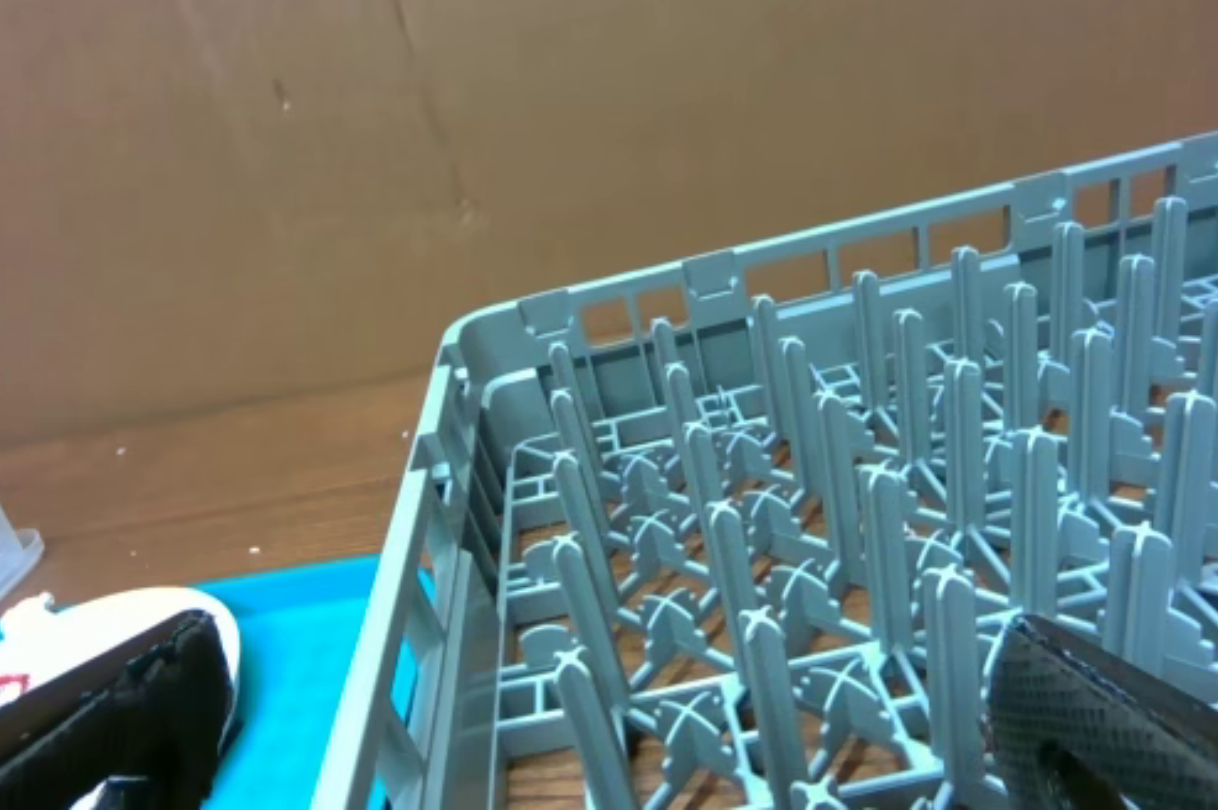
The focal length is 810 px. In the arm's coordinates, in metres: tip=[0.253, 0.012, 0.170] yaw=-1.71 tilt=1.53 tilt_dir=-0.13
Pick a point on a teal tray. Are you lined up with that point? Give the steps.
Teal tray: pixel (297, 608)
Where the gripper would land if lowered straight down: below the picture
Gap right in the picture ≈ -0.206 m
Gap up in the picture ≈ 0.240 m
Picture right, in the arm's axes = (cos(yaw), sin(yaw)) = (cos(-1.71), sin(-1.71)) = (-0.139, -0.990)
Picture up, in the arm's axes = (-sin(yaw), cos(yaw)) = (0.990, -0.139)
Move = gap right × picture right + gap up × picture up = -0.206 × (-0.139, -0.990) + 0.240 × (0.990, -0.139) = (0.266, 0.171) m
New position = tip + move = (0.253, 0.012) + (0.266, 0.171) = (0.519, 0.183) m
Distance to move = √(0.266² + 0.171²) = 0.316 m
Lined up (within 0.02 m)? 0.316 ≥ 0.02, so no
